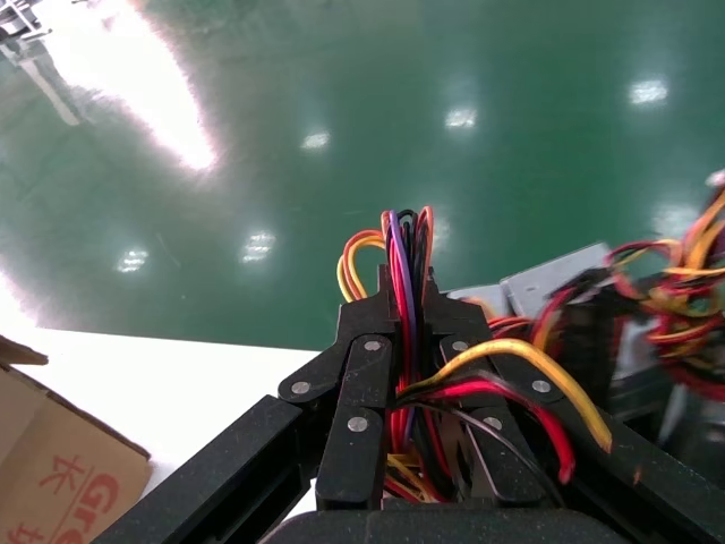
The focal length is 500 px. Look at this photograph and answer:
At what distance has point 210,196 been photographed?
82.82 inches

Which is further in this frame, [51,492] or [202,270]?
[202,270]

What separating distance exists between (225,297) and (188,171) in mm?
875

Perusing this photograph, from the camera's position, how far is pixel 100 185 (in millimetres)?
2448

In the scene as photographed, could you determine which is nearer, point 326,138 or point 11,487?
point 11,487

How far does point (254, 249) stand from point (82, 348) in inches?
46.95

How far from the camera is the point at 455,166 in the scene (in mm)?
1773

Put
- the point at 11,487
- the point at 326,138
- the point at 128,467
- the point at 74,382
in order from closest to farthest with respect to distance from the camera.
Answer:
1. the point at 11,487
2. the point at 128,467
3. the point at 74,382
4. the point at 326,138

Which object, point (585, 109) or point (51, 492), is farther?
point (585, 109)

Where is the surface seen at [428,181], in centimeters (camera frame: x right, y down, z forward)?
(23.6, -32.0, 175.7)

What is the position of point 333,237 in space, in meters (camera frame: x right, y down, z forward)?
(-0.099, -0.119, 1.716)

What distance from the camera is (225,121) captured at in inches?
98.73

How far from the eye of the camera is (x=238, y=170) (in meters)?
2.175

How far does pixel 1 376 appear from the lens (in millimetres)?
337

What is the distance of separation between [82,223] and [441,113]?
1.671m

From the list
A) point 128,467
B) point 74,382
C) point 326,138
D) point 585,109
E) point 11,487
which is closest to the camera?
point 11,487

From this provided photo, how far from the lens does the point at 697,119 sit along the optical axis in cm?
155.9

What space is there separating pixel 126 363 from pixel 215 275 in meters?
1.224

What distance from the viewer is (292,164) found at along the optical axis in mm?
2082

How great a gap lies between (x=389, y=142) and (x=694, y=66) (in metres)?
1.131

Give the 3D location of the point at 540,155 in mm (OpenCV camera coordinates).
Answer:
(609, -396, 1674)

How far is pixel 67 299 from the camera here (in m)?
1.934

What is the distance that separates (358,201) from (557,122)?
2.520 ft
